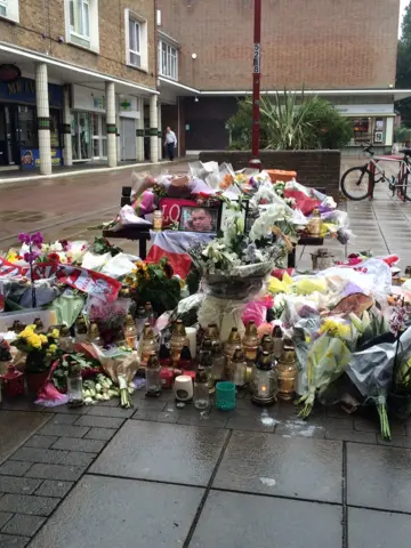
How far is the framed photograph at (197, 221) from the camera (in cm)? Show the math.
Opposite edges: (179, 219), (220, 219)
Real span ≈ 35.2 cm
Apparent span = 220 − 179 = 41 px
Focal length ≈ 610 px
Distance = focal length × real span ÷ apparent span = 610 × 35.2 ÷ 41 = 523.7 cm
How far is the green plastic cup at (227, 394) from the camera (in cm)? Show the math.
Opposite edges: (225, 380), (225, 411)
Real span ≈ 16.1 cm
Apparent span = 411 − 380 = 31 px
Distance = focal length × real span ÷ apparent span = 610 × 16.1 ÷ 31 = 316.8 cm
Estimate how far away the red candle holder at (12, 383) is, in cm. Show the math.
Opposite edges: (12, 366), (12, 399)
Real span ≈ 18.3 cm
Apparent span = 399 − 366 = 33 px
Distance = focal length × real span ÷ apparent span = 610 × 18.3 ÷ 33 = 338.3 cm
